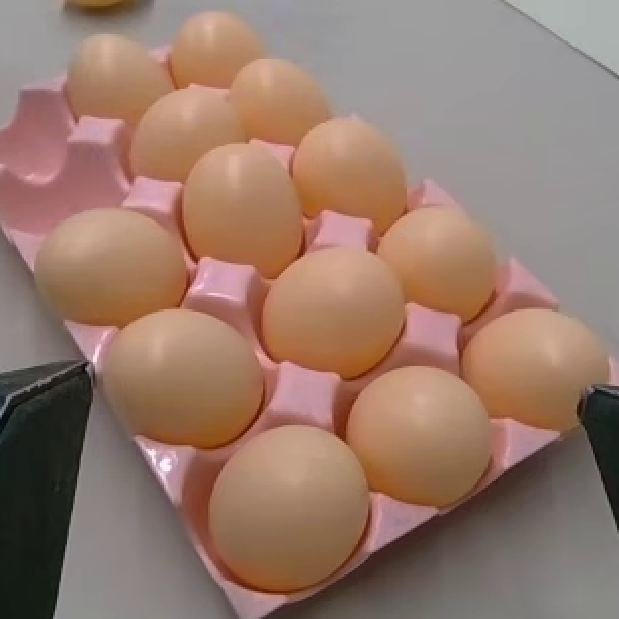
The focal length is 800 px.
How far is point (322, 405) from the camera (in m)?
0.222
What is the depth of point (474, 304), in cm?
25.4
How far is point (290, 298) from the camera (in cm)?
23.6
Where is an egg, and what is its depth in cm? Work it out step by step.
Location: (290, 496)
Edges: (227, 569), (347, 449)
Span in the image = sqrt((347 - 227)^2 + (569 - 449)^2) = 170 px
Real span ≈ 4.2 cm
Distance = focal length * real span / span in the image = 800 * 4.2 / 170 = 19.8 cm
